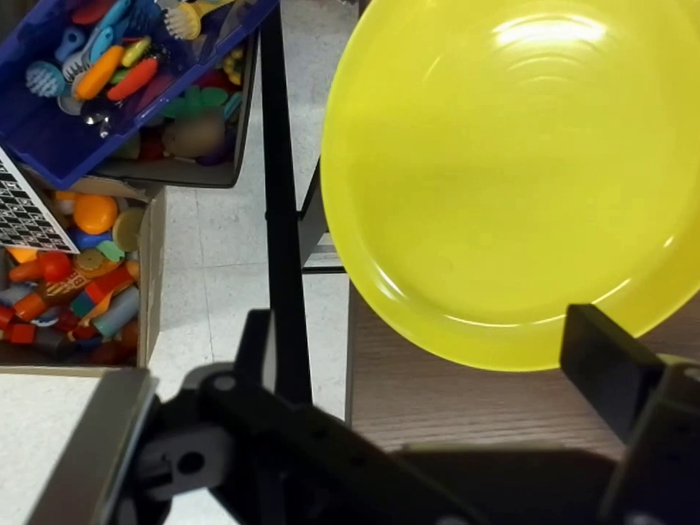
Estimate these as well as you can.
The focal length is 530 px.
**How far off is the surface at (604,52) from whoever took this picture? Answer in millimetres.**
It's 206 mm away.

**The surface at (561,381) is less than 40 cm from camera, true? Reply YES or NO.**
YES

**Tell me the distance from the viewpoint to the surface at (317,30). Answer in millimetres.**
Around 880 mm.

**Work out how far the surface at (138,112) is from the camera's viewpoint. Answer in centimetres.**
About 55.3 cm from the camera.

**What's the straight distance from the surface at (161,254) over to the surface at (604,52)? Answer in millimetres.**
About 777 mm apart.

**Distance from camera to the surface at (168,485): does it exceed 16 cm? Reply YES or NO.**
NO

